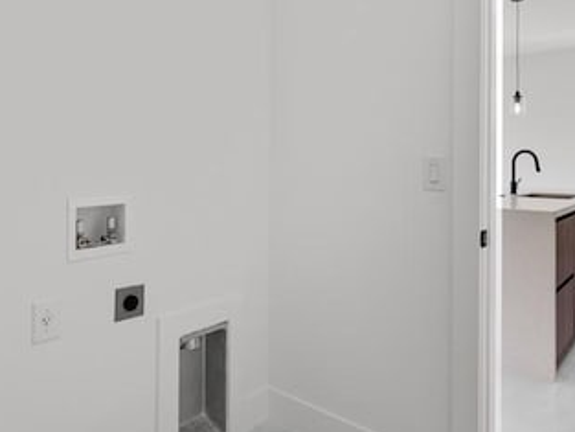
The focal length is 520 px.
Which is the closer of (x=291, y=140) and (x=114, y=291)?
(x=114, y=291)

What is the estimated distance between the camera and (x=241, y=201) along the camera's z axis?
2212 millimetres

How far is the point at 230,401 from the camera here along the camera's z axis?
222 centimetres

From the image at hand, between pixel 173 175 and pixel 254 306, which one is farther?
pixel 254 306

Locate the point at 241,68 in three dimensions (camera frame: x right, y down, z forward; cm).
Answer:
(-20, -62, 214)

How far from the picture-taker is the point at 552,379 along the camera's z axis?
9.53 ft

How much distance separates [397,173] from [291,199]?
21.1 inches

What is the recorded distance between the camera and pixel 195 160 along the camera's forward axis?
1.99m

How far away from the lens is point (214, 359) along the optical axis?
7.34 feet

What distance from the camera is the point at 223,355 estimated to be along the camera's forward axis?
2.21 metres

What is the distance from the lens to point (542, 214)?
2.85 m

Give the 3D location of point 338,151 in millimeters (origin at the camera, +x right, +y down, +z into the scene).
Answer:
(201, -263, 2075)

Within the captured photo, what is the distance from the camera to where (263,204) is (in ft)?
7.63

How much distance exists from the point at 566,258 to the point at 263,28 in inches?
87.5

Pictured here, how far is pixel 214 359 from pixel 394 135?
117 cm

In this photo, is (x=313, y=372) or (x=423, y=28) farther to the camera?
(x=313, y=372)

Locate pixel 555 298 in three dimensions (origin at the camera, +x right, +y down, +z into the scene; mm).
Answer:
(1415, 422, 2895)

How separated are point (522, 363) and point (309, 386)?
139 centimetres

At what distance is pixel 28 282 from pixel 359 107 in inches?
50.6

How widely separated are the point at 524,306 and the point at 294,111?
172 centimetres

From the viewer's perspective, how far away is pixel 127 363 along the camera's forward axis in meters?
1.82
